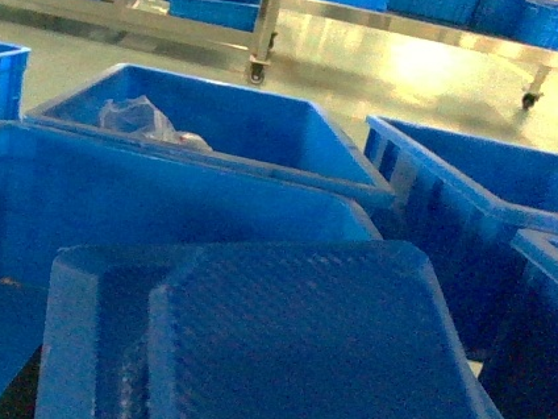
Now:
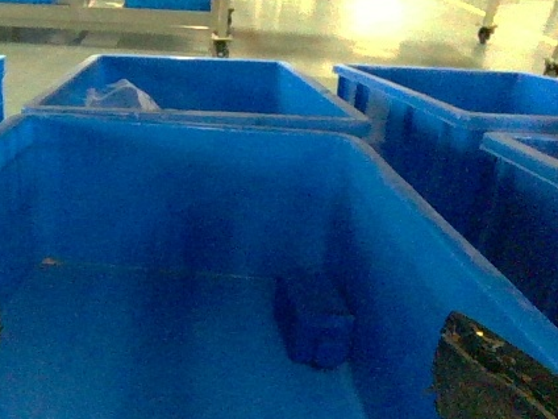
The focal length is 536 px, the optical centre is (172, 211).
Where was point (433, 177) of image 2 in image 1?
[453, 262]
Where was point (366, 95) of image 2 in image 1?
[395, 156]
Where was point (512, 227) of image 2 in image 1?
[533, 342]
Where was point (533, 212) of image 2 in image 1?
out of view
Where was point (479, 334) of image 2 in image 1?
on the gripper
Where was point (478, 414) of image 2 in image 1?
on the gripper
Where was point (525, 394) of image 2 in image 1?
on the gripper
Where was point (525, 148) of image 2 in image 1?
out of view
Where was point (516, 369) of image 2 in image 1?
on the gripper
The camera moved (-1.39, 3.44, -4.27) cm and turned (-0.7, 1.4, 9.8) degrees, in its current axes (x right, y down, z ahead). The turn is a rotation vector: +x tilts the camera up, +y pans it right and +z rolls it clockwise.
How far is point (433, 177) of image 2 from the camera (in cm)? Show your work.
In image 1: (453, 262)
Lens distortion: small
Without the rotation = (453, 262) rotated by (0.7, -1.4, -9.8) degrees = (440, 208)
Parallax in y = 208 - 177 = 31 px
Pixels from centre = 208 - 211 = -3 px
Depth = (focal length × move down - pixels from centre × move ahead) / parallax = (536 × 3.44 - (-3) × (-4.27)) / 31 = (1843.84 - 12.81) / 31 = 1831.03 / 31 = 59.1 cm
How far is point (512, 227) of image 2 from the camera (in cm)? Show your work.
In image 1: (533, 342)
Lens distortion: small
Without the rotation = (533, 342) rotated by (0.7, -1.4, -9.8) degrees = (530, 272)
Parallax in y = 272 - 227 = 45 px
Pixels from centre = 272 - 211 = 61 px
Depth = (focal length × move down - pixels from centre × move ahead) / parallax = (536 × 3.44 - 61 × (-4.27)) / 45 = (1843.84 - (-260.47)) / 45 = 2104.31 / 45 = 46.8 cm
